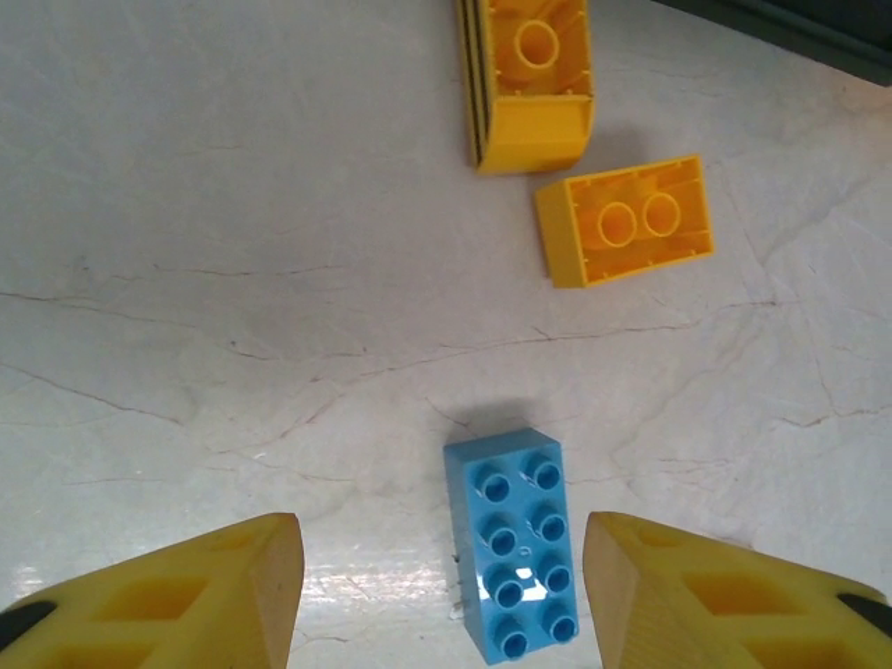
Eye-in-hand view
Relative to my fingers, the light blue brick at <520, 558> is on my right.
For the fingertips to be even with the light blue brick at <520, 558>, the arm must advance 4.8 centimetres.
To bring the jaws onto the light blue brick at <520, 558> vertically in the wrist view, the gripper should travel 5.8 centimetres down.
